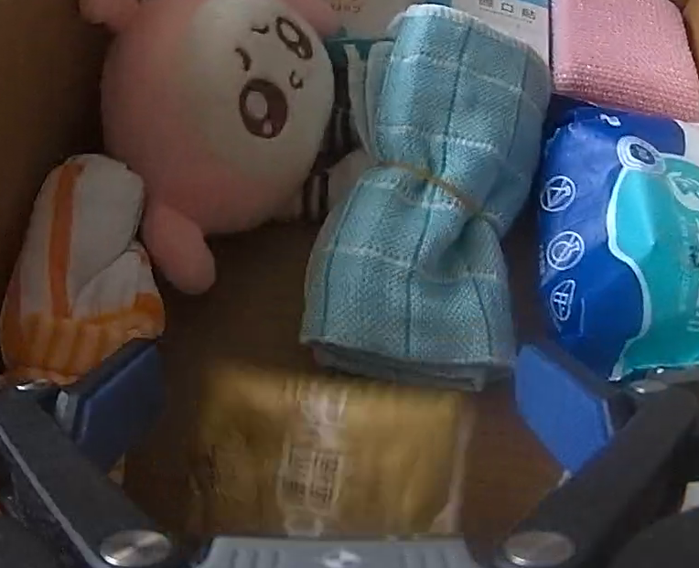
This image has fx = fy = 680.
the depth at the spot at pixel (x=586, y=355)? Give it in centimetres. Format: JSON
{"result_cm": 22.3}
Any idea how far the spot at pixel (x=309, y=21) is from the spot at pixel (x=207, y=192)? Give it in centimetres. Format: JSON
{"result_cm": 9.1}
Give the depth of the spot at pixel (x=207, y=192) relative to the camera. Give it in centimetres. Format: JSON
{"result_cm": 21.4}
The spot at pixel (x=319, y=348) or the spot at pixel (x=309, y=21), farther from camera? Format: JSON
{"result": "spot at pixel (x=309, y=21)"}
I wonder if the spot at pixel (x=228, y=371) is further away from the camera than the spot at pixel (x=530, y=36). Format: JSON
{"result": false}
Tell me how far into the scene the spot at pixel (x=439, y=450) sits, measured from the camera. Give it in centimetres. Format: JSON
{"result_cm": 19.5}
